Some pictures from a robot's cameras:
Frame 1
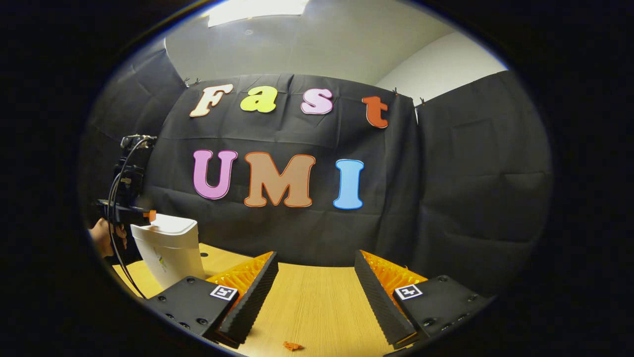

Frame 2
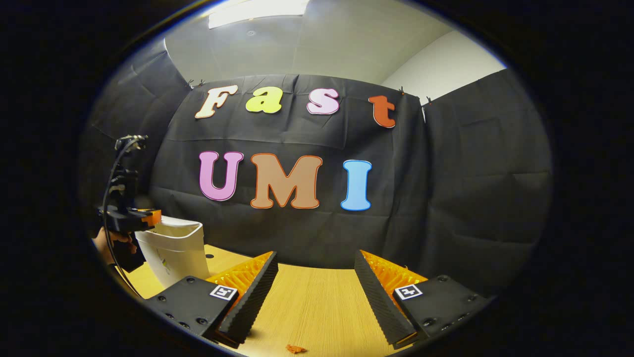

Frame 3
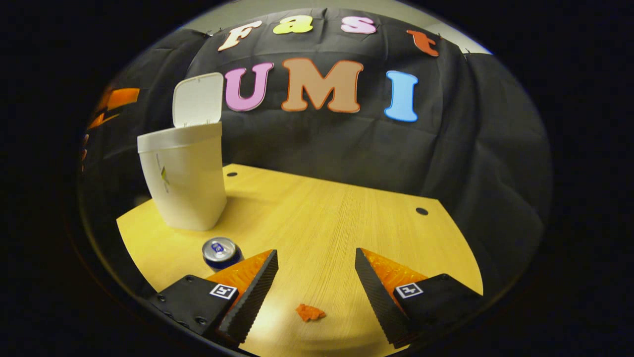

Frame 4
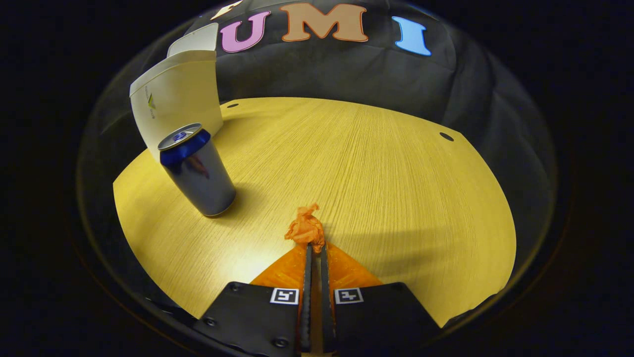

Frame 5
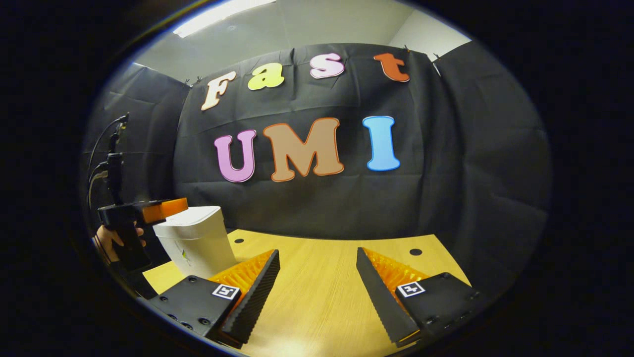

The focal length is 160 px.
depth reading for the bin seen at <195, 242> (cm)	31
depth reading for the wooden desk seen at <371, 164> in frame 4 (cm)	24
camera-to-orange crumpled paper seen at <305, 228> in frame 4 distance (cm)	13
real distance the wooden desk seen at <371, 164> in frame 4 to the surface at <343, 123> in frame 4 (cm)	18
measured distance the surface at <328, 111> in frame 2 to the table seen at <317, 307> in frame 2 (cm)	109
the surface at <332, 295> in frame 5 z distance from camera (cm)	37
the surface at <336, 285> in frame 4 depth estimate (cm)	8
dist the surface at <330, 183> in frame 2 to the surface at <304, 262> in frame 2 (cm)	50
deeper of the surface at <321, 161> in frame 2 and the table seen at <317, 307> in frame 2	surface at <321, 161> in frame 2
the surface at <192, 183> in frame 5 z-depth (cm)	96
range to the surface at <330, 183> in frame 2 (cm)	82
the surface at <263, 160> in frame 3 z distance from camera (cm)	82
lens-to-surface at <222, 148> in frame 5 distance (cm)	84
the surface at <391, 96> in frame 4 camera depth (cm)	50
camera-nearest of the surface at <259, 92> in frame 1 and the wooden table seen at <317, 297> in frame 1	wooden table seen at <317, 297> in frame 1
